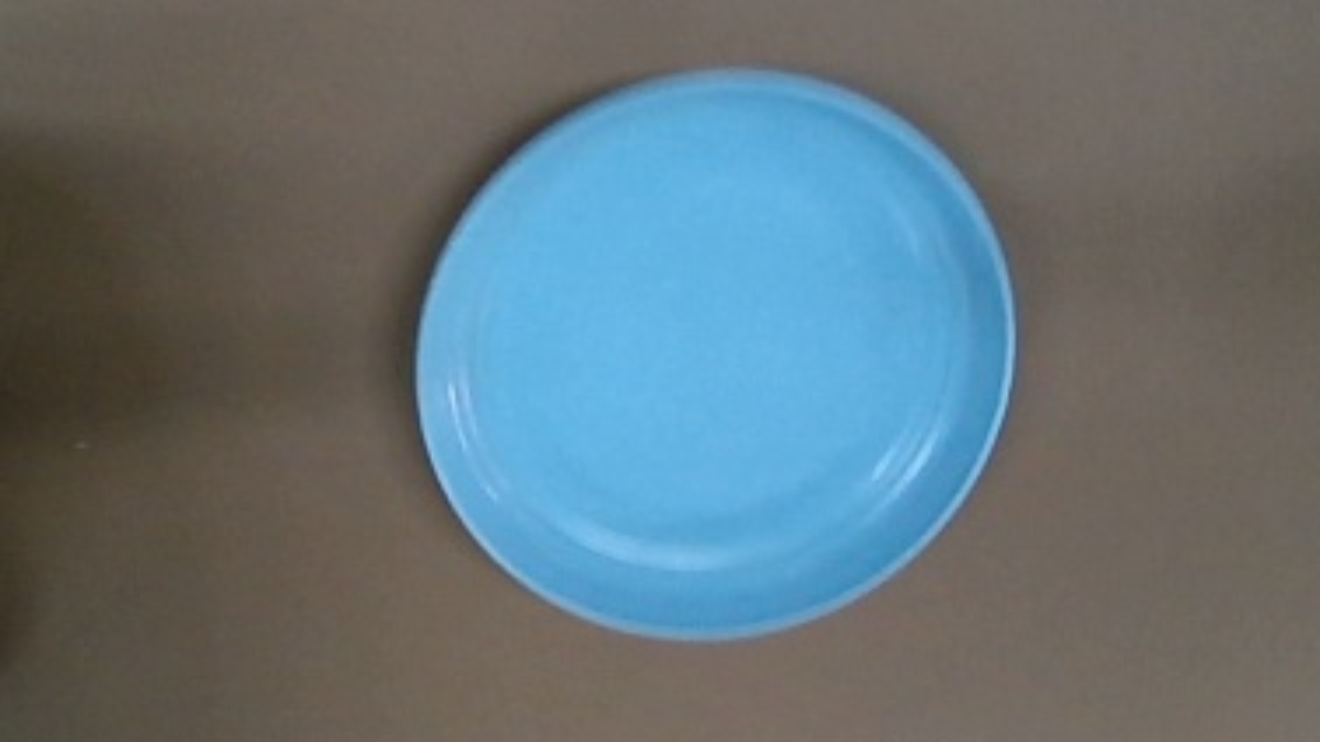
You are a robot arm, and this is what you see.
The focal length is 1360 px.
> Before I pick it up, is the blue plate near 719,316 wider than 13 cm? Reply YES or NO.
YES
> How far back from the lens is the blue plate near 719,316, in cm?
approx. 45.8 cm
